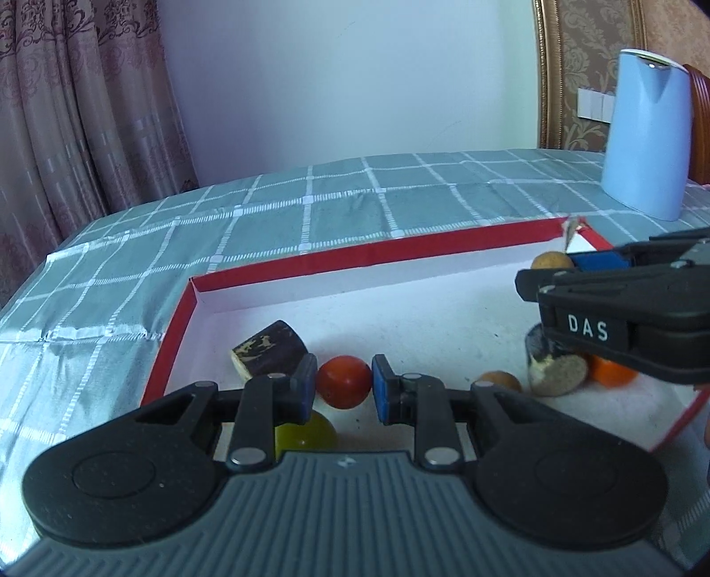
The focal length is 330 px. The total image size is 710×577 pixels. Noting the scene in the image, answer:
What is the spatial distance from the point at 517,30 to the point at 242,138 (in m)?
0.993

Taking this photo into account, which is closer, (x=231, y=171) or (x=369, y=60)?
(x=369, y=60)

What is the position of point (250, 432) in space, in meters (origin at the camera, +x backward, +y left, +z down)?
(-0.069, 0.022, 0.035)

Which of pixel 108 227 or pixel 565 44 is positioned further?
pixel 565 44

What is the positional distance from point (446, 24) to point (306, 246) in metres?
0.895

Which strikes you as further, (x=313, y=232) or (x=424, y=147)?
(x=424, y=147)

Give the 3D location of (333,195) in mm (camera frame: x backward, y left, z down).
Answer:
(-399, 14, -105)

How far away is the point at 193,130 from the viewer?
1.061m

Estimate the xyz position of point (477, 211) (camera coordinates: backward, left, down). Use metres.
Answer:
(-0.336, -0.144, -0.076)

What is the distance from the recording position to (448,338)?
19.6 cm

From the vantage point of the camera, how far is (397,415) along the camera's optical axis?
0.323 feet

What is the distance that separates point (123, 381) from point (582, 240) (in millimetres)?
377

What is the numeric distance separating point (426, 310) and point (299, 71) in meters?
0.985

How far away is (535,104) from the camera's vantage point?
798 mm

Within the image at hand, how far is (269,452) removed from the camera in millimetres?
62

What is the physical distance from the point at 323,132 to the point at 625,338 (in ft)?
3.536

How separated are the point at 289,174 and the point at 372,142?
0.596 m

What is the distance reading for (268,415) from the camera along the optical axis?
0.253 ft

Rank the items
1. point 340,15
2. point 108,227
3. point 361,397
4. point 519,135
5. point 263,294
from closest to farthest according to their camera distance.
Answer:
point 361,397 < point 263,294 < point 108,227 < point 340,15 < point 519,135

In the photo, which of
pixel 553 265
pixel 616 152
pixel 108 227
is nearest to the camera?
pixel 553 265

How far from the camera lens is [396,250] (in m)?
0.235

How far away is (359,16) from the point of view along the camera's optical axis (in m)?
0.759

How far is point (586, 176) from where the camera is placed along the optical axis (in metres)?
0.415
